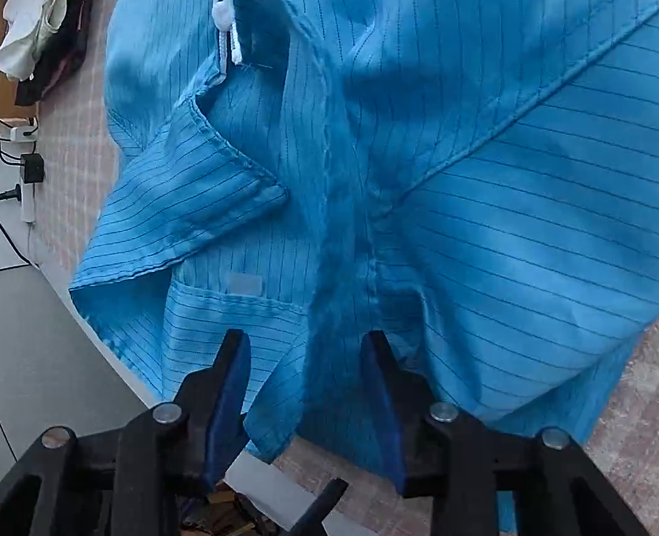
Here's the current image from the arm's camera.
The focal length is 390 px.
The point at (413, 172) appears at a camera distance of 9.7cm.
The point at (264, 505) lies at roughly 23.7cm from the camera.
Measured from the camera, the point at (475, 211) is 9.0cm away.
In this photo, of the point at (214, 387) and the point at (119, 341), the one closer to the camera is the point at (214, 387).
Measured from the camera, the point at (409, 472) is 6.5cm away.
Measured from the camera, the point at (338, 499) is 17.8cm away.
